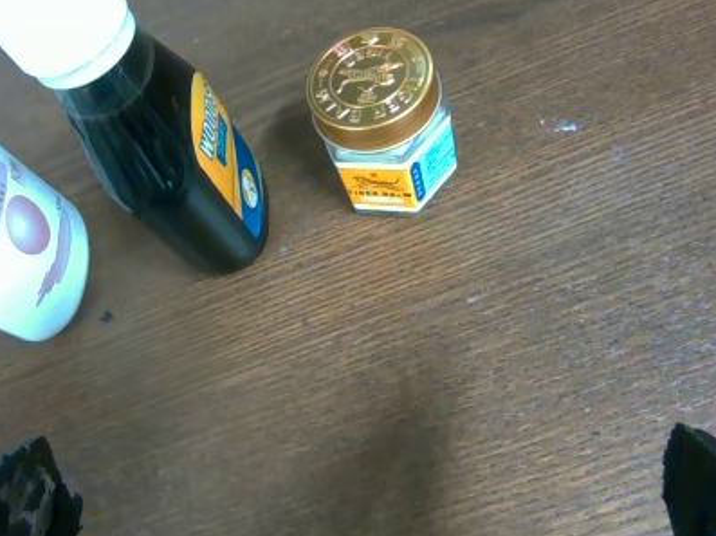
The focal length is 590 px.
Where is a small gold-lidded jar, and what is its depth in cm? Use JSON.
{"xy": [376, 98], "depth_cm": 16.7}
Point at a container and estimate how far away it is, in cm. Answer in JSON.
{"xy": [172, 159], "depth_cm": 16.3}
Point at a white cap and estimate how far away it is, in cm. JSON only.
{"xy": [51, 11], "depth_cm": 12.7}
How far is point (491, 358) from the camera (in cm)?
17.8
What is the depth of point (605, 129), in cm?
20.2
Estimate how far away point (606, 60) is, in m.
0.21
